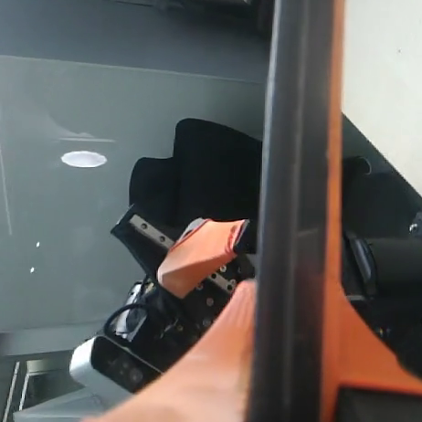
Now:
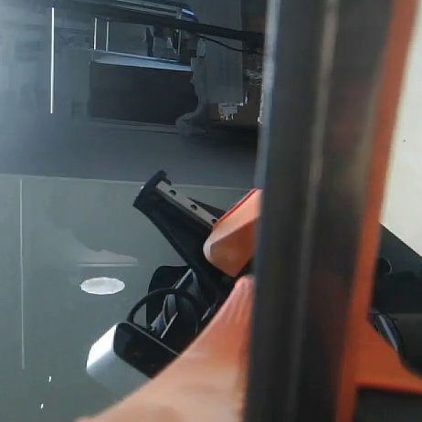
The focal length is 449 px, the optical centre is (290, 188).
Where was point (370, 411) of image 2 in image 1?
on the gripper
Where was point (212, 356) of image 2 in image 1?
on the gripper
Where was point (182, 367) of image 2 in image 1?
on the gripper
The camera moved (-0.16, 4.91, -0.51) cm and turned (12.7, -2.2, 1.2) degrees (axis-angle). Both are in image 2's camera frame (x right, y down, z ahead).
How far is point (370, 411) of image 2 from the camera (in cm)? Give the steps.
In image 1: it moves with the camera, so can't triangulate
Depth by eye ≈ 6.3 cm
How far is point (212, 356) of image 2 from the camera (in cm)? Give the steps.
In image 1: it moves with the camera, so can't triangulate
Depth by eye ≈ 7.9 cm
